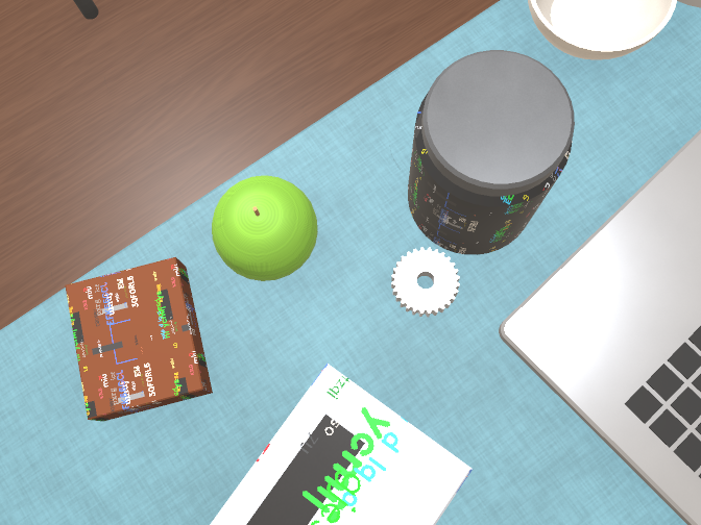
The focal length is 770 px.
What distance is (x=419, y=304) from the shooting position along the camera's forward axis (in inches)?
18.85

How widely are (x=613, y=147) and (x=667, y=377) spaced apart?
155mm

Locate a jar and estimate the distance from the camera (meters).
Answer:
[487, 150], 0.381 meters

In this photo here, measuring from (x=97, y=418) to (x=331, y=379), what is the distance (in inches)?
9.29

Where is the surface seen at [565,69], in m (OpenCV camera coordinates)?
(0.148, -0.133, 0.527)

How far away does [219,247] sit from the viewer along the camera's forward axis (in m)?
0.459

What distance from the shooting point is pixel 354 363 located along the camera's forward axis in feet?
1.588

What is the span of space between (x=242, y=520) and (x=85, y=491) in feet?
0.800

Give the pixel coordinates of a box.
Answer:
[137,340]

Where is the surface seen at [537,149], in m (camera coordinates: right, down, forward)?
(0.093, -0.056, 0.380)

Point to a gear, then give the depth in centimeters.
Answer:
(432, 270), 48.4 centimeters

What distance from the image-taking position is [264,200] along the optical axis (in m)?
0.449

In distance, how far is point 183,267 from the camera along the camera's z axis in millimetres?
491

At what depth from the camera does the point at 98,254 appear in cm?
125.5

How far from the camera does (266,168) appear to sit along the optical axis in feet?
1.697

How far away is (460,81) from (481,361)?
0.181 meters

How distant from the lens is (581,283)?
47.9 cm
